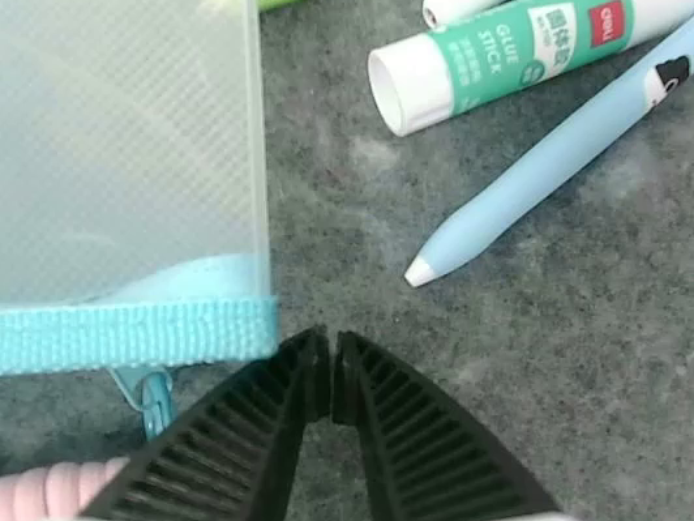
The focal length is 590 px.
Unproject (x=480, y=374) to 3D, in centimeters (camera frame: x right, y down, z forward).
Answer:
(3.3, 2.8, 14.3)

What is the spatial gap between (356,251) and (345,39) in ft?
0.170

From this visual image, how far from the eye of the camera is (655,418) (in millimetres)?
146

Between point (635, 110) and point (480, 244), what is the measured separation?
0.178ft

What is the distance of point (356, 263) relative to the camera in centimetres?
14.0

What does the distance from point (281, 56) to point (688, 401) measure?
5.24 inches

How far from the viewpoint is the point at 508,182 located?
140 millimetres

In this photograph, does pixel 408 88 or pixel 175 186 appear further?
pixel 408 88

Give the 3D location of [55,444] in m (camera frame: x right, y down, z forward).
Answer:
(-0.065, 0.041, 0.136)

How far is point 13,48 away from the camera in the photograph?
0.119 metres

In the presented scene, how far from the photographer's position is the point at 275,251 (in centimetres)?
14.0

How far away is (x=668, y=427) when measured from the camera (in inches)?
5.75

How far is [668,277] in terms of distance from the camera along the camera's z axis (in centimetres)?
14.8

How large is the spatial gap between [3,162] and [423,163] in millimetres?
88

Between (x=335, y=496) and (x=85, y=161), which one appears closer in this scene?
(x=85, y=161)

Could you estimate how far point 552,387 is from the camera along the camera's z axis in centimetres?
14.4

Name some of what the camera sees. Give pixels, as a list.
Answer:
- glue stick (535, 39)
